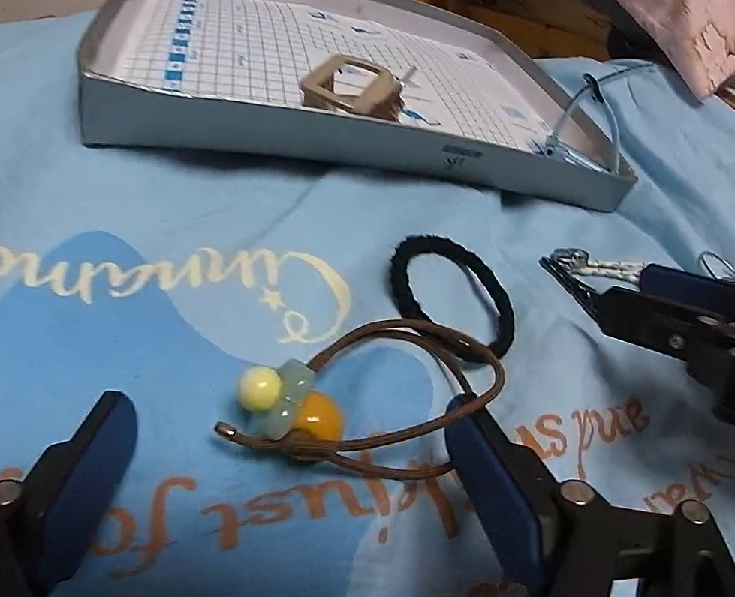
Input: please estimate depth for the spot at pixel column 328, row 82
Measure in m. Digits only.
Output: 0.215
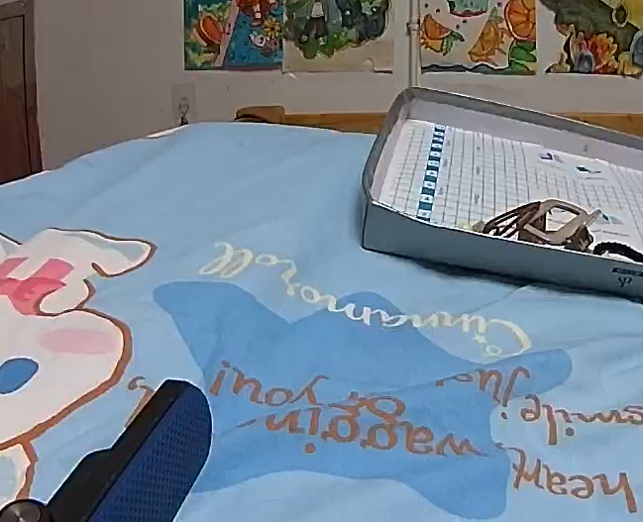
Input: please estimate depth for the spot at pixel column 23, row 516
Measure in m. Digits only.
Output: 0.076
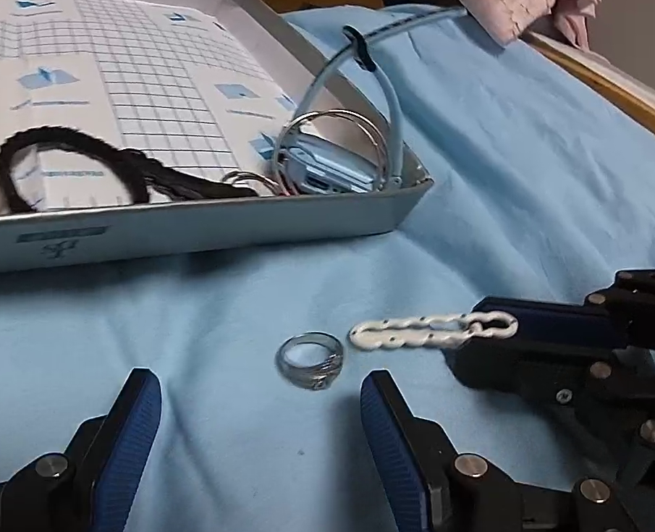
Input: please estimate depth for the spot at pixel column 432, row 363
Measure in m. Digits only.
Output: 0.135
